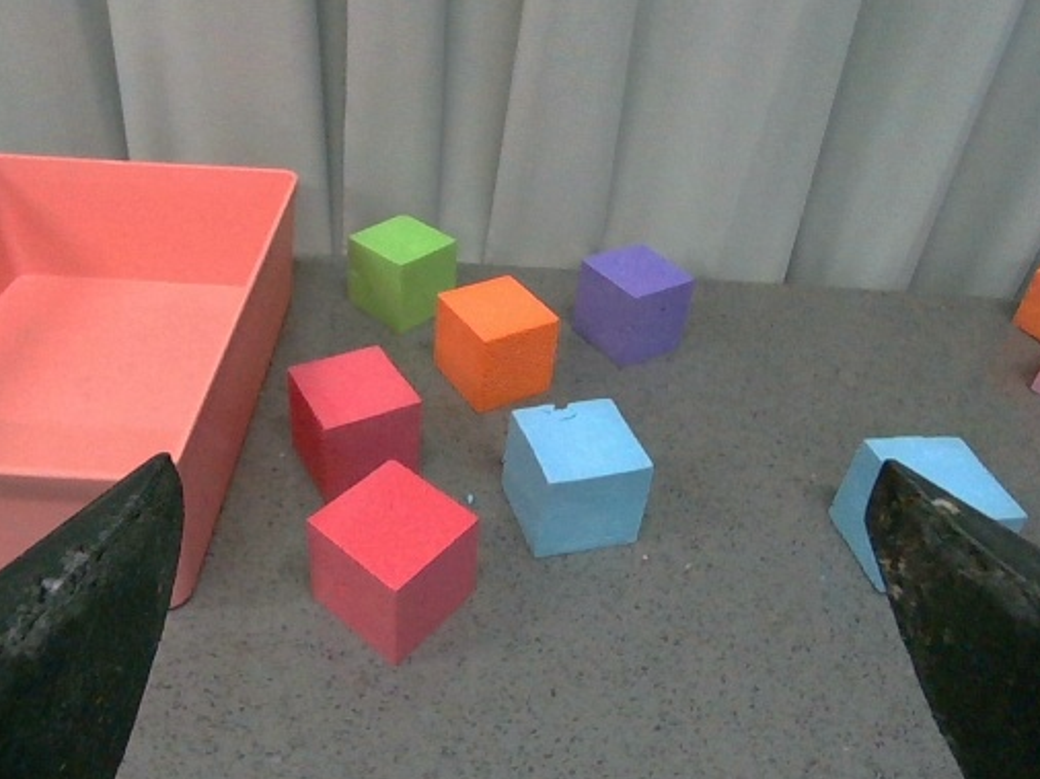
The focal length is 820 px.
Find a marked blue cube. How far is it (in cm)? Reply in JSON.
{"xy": [578, 473], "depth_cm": 42.0}
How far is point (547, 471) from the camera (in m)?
0.421
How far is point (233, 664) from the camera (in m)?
0.384
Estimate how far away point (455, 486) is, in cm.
49.3
